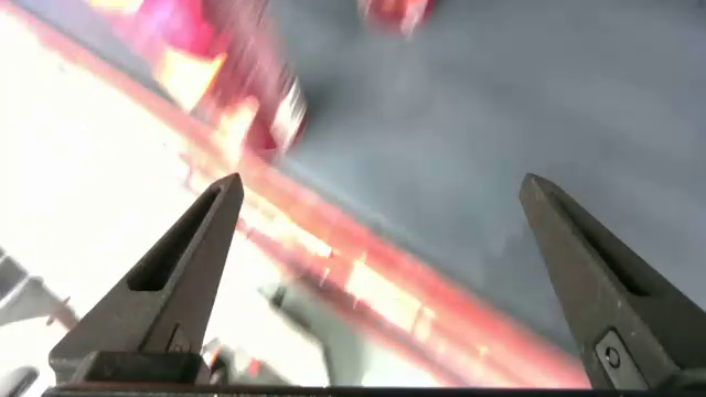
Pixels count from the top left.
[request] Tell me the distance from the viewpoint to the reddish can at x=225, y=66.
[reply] 18.7 cm.
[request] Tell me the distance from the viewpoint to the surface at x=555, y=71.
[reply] 28.7 cm.
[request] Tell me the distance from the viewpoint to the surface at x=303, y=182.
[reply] 26.4 cm.
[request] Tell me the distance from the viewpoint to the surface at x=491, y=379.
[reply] 22.5 cm.
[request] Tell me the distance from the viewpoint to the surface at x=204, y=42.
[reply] 17.1 cm.
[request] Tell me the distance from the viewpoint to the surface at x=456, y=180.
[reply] 25.6 cm.
